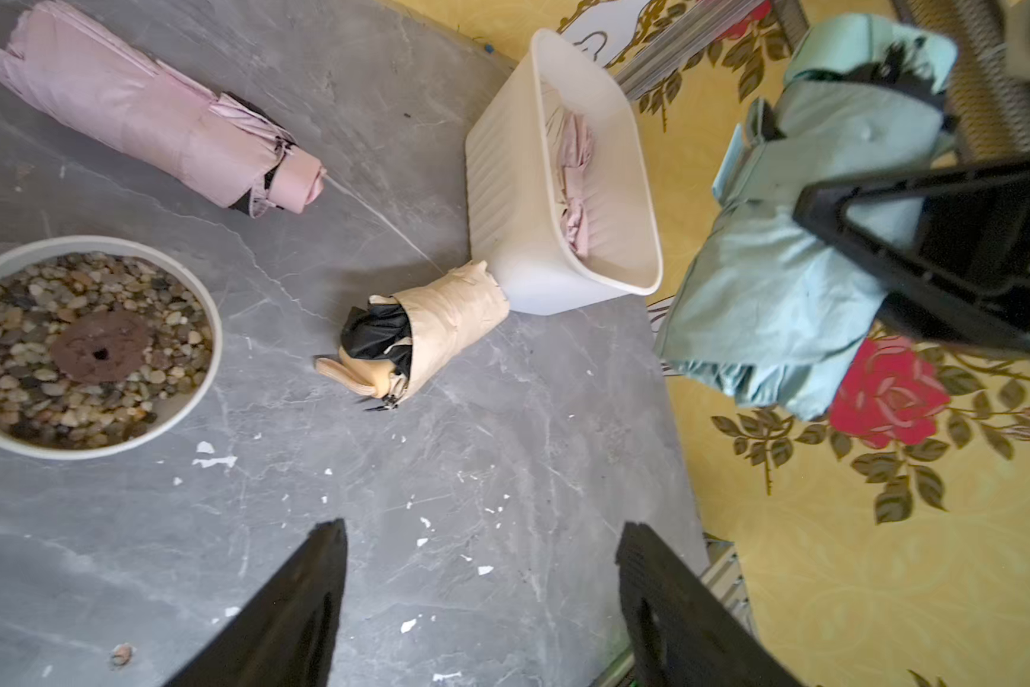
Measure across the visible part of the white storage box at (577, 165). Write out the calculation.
Physical size ≈ 19.7 cm
Endpoints: (467, 187), (641, 153)
Size in pixels = sqrt((641 - 467)^2 + (187 - 153)^2) = 177 px
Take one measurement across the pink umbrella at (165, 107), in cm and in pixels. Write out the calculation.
Physical size ≈ 5.8 cm
Endpoints: (137, 158), (184, 75)
Size in pixels = sqrt((184 - 137)^2 + (158 - 75)^2) = 95 px
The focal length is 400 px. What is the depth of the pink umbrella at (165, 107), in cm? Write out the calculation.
Depth = focal length * physical size / size in pixels = 400 * 5.8 / 95 = 24.4 cm
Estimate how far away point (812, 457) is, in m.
0.541
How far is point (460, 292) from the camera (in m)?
0.345
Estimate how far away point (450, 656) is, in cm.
31.9
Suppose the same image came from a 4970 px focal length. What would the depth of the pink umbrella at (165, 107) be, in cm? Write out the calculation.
Depth = focal length * physical size / size in pixels = 4970 * 5.8 / 95 = 303.4 cm
